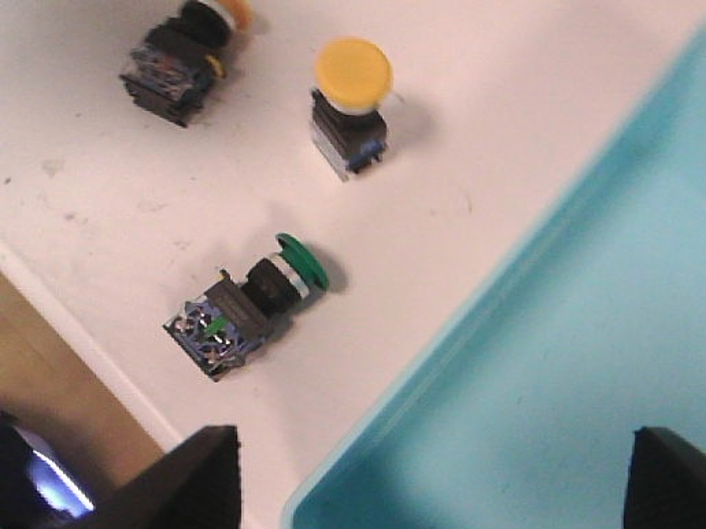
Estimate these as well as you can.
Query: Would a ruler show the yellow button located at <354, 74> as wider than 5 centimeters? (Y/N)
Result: N
